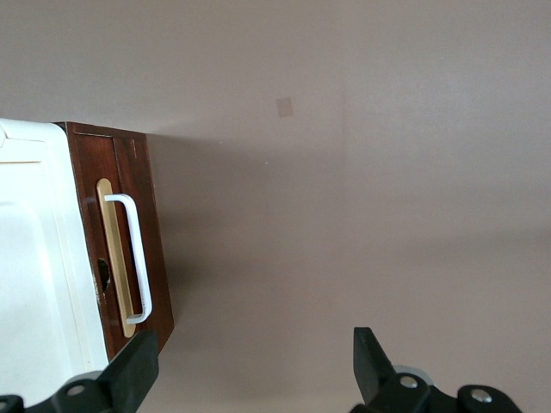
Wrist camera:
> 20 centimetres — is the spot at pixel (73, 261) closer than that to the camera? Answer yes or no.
No
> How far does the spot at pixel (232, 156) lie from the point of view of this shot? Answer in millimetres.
About 549 millimetres
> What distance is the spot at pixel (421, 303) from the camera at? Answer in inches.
About 23.5 inches
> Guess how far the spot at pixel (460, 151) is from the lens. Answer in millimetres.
About 545 millimetres
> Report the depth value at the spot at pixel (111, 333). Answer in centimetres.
About 39.7 centimetres
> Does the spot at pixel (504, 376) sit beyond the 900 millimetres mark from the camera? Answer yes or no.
No
